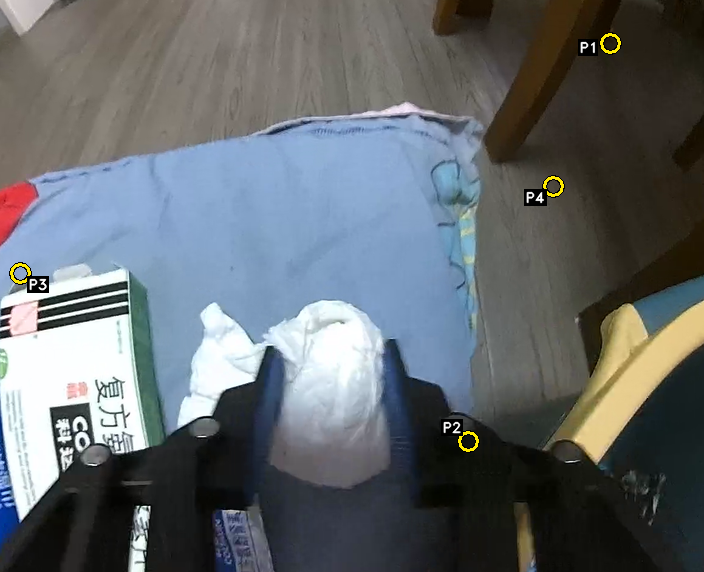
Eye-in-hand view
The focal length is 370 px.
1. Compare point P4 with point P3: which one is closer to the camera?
point P3
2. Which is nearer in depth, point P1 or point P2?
point P2
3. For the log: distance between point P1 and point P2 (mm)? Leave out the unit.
911
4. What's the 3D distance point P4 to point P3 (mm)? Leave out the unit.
541
